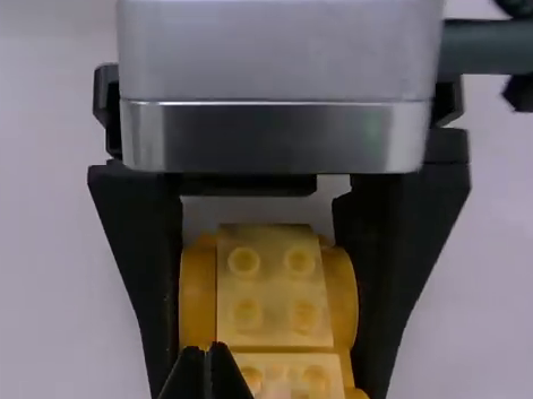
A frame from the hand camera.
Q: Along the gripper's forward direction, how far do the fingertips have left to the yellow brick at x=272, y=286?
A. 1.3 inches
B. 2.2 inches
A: A
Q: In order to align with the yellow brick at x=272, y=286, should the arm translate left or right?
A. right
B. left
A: A
